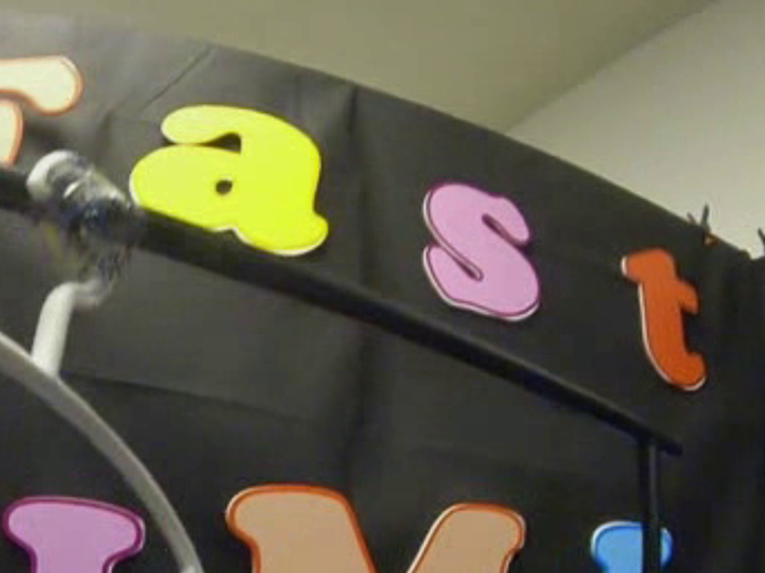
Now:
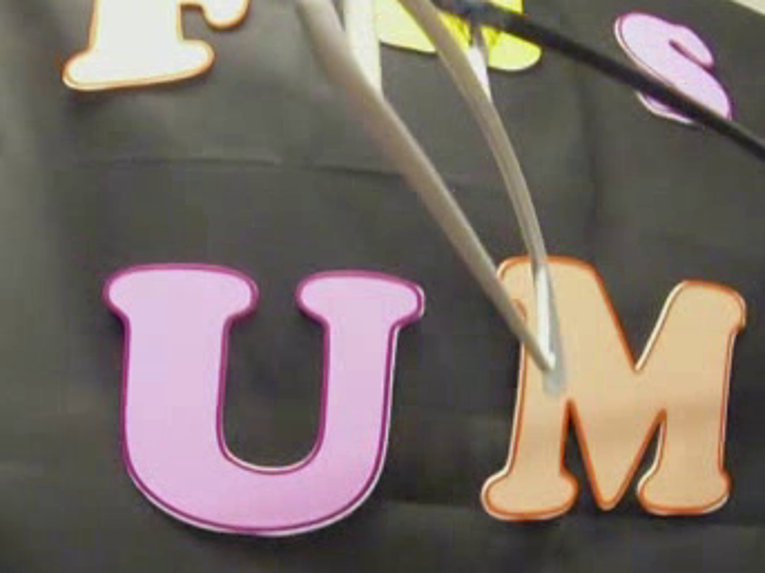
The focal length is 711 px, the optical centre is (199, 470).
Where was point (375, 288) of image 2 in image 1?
[91, 518]
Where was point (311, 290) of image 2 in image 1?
[20, 516]
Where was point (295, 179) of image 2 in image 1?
[19, 385]
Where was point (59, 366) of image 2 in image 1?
out of view
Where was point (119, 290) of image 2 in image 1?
out of view
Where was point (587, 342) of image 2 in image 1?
out of view
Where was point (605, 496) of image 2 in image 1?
out of view
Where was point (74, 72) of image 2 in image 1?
out of view
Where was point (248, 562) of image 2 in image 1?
out of view
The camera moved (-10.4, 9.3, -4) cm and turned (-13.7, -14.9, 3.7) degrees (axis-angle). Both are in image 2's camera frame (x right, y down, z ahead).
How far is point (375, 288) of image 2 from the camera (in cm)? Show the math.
Same point in image 1: (91, 518)
Lens distortion: too large to triangulate
Estimated depth ≈ 66.2 cm
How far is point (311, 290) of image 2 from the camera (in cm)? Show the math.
Same point in image 1: (20, 516)
Lens distortion: too large to triangulate
Estimated depth ≈ 66.2 cm
